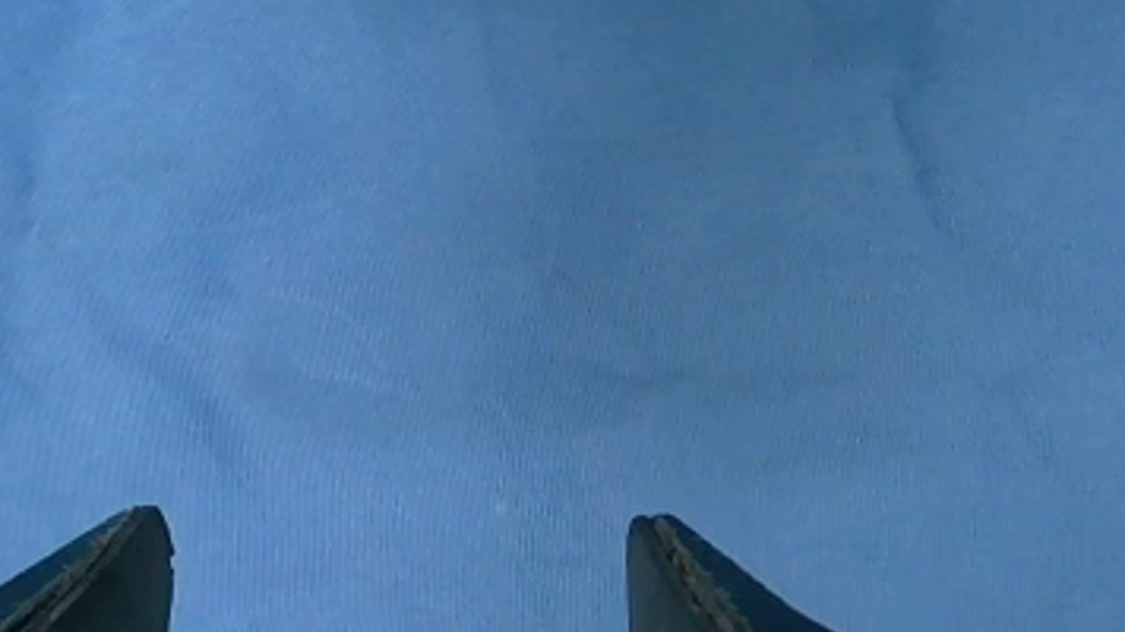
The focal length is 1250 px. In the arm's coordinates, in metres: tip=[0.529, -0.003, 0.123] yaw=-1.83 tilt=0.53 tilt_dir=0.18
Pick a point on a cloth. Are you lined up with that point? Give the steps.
Cloth: at (396, 102)
Spot straight below the gripper: (550, 279)
Error right in the image ≈ -0.029 m
Error up in the image ≈ 0.033 m
Image right, in the arm's axes = (cos(yaw), sin(yaw)) = (cos(-1.83), sin(-1.83)) = (-0.256, -0.967)
Image up, in the arm's axes = (-sin(yaw), cos(yaw)) = (0.967, -0.256)
Move = error right · image right + error up · image up = -0.029 · (-0.256, -0.967) + 0.033 · (0.967, -0.256) = (0.039, 0.020) m
New position = tip + move = (0.529, -0.003) + (0.039, 0.020) = (0.568, 0.017) m
Length of the move = √(0.039² + 0.020²) = 0.044 m
Lined up (within 0.02 m)? 0.044 ≥ 0.02, so no
